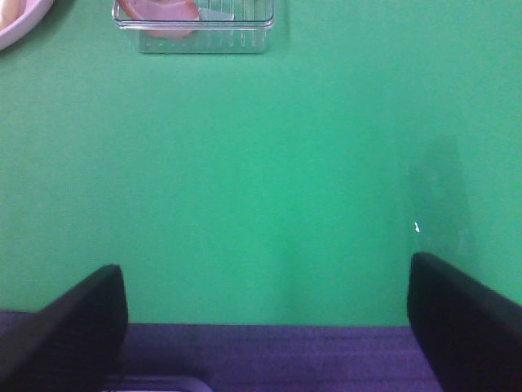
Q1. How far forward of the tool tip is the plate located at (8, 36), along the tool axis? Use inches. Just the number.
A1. 11.2

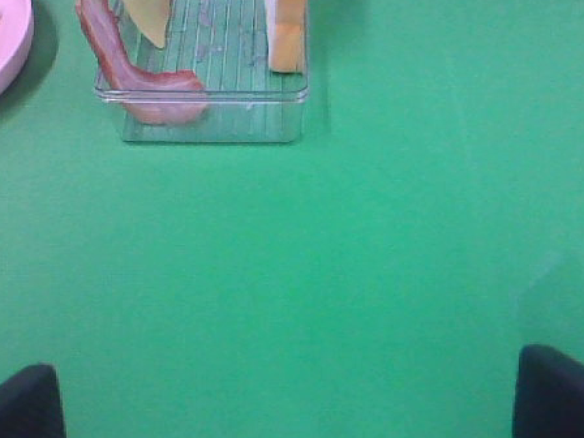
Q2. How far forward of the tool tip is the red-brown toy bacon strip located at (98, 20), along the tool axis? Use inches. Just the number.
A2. 12.7

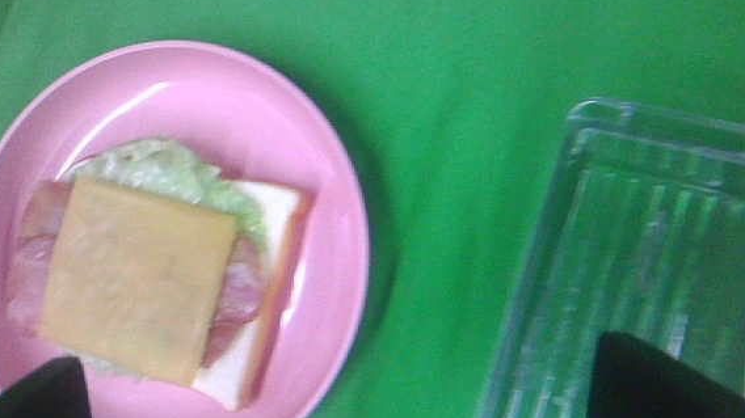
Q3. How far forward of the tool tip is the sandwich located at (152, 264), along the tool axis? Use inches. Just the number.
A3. 7.3

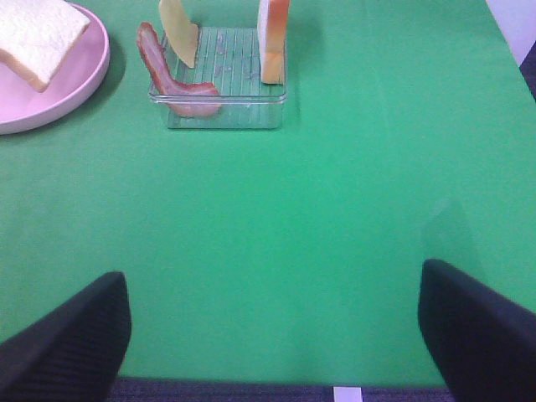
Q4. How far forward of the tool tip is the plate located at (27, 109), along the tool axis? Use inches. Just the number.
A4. 13.7

